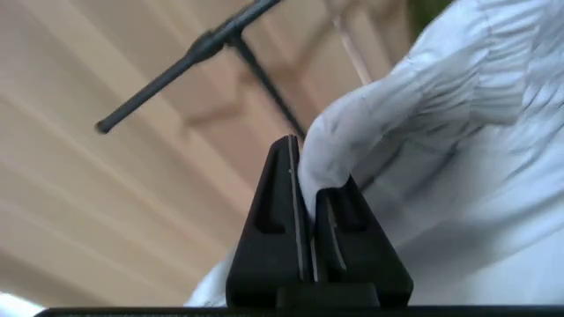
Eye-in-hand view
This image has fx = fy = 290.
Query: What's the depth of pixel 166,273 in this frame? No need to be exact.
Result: approximately 1065 mm
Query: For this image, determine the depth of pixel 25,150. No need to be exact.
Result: approximately 730 mm
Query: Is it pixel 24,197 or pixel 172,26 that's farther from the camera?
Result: pixel 24,197
